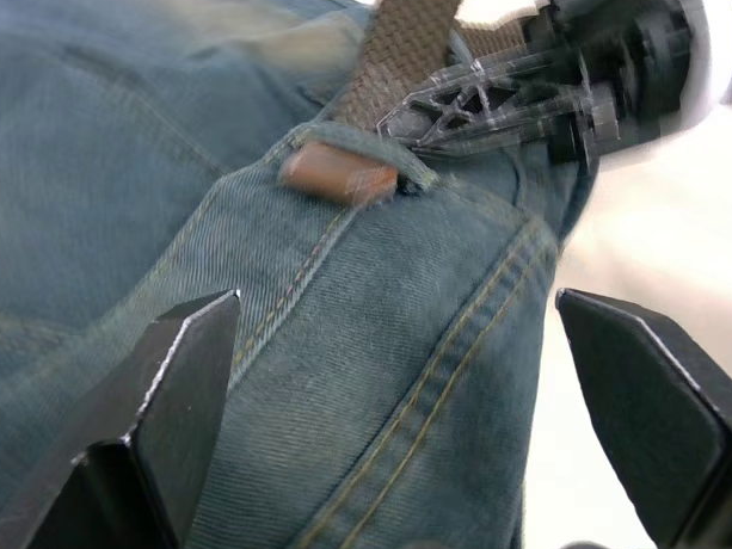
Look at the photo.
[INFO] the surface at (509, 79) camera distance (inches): 5.8
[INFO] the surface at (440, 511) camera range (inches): 4.2
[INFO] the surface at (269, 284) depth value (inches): 5.0
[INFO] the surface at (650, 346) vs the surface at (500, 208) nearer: surface at (650, 346)
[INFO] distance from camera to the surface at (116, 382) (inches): 2.6
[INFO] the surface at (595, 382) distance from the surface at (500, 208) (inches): 3.4
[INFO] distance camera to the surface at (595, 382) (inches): 3.5
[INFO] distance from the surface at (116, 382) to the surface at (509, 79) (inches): 5.4
